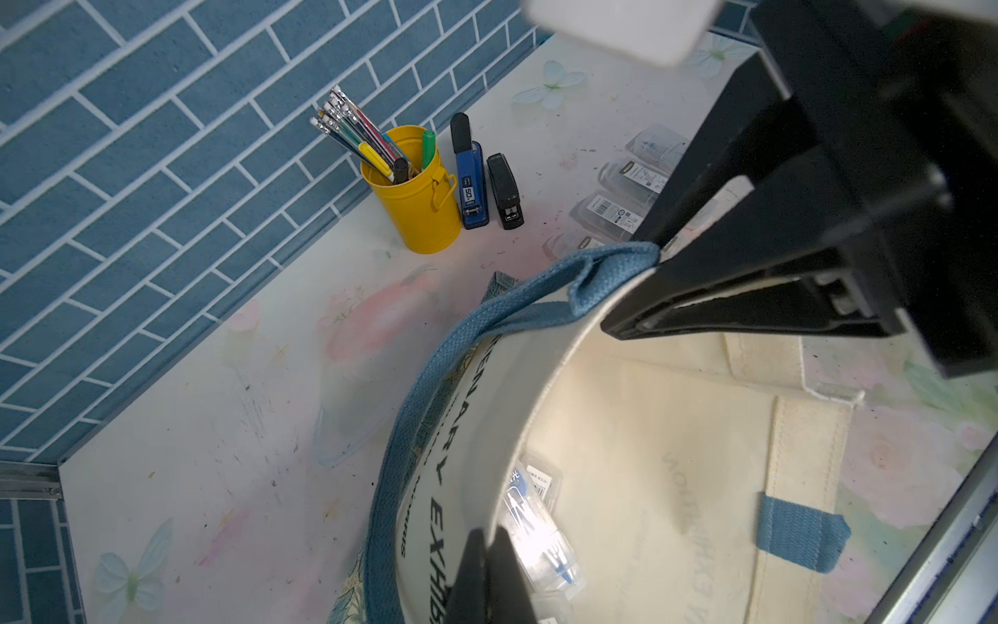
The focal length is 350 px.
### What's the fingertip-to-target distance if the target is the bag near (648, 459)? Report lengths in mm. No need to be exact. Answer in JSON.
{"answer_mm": 184}

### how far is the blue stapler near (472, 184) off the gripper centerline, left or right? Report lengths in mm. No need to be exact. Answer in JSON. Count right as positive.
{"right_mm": -20}

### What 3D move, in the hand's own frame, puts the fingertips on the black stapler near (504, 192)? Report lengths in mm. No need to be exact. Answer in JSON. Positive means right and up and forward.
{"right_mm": 21, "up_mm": 37, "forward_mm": 415}

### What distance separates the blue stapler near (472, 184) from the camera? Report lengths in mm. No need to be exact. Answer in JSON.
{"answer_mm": 466}

